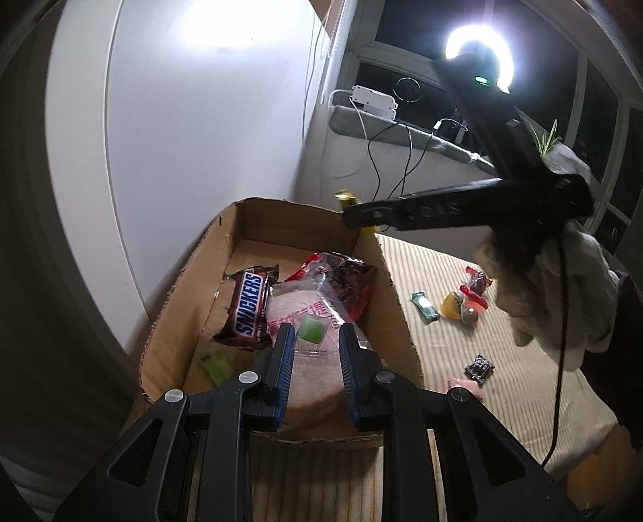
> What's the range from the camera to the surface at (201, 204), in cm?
Estimated at 21.1 centimetres.
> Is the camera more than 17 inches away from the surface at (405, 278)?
no
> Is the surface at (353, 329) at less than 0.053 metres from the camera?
no
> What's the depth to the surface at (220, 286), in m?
Looks like 0.246 metres.
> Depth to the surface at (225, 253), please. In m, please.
I'd say 0.263 metres.
